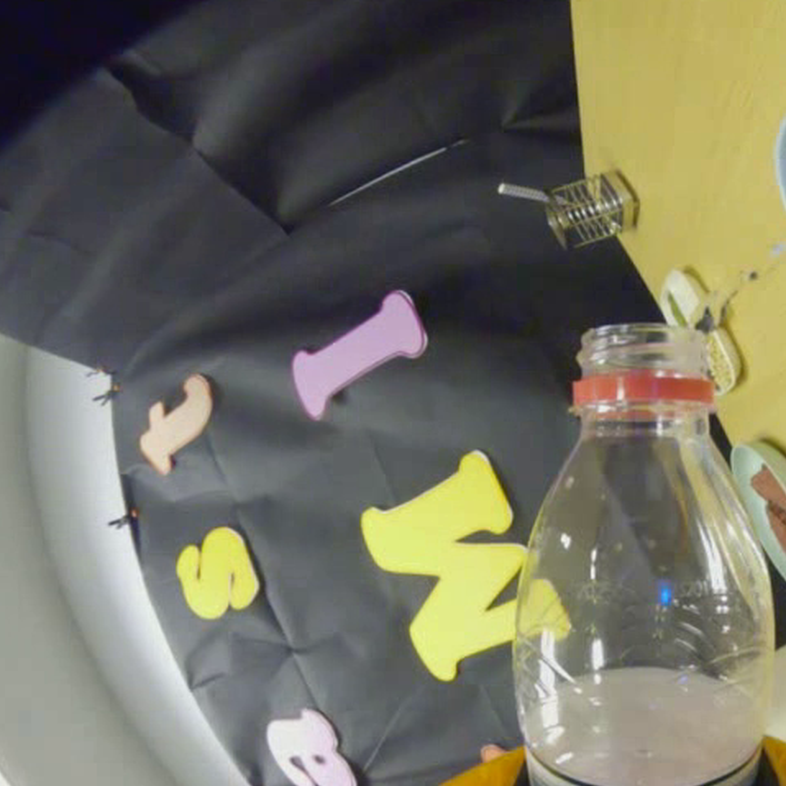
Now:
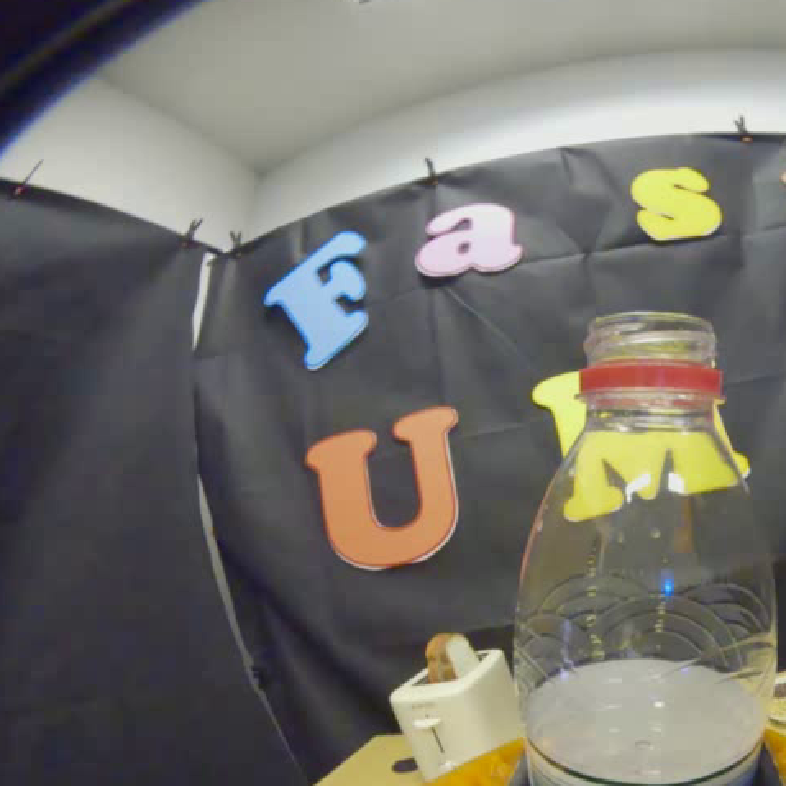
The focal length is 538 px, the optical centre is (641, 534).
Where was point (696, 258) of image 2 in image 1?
hidden
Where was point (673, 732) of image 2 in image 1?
moved
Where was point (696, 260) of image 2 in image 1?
hidden
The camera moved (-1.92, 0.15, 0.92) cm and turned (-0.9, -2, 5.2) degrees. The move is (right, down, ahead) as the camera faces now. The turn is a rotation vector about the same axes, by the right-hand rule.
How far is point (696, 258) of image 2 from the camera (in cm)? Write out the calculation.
Same point in image 1: hidden, so can't triangulate
Estimated depth ≈ 75.9 cm
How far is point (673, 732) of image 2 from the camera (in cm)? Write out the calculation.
Same point in image 1: it moved, so can't triangulate
Estimated depth ≈ 9.9 cm
